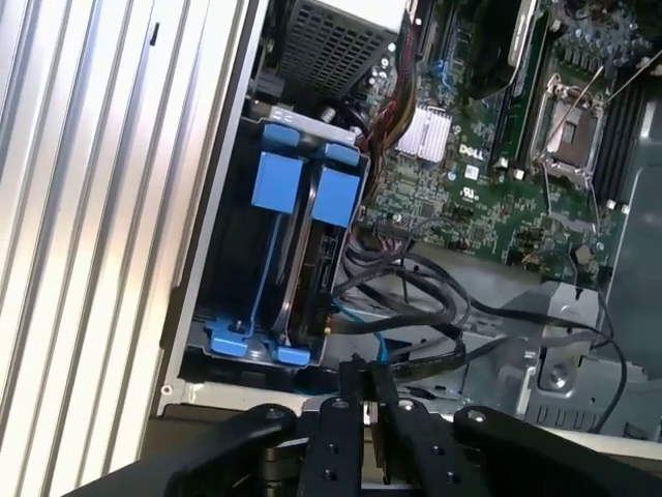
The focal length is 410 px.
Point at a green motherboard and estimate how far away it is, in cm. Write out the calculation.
Position in the image: (481, 209)
Endpoints: (482, 258), (548, 28)
Span in the image = √((548 - 482)² + (258 - 28)²) = 239 px
True span ≈ 21.9 cm
Distance from the camera = focal length × true span / span in the image = 410 × 21.9 / 239 = 37.6 cm
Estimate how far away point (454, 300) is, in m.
0.38
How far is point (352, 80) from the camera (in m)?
0.26
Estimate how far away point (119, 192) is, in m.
0.32
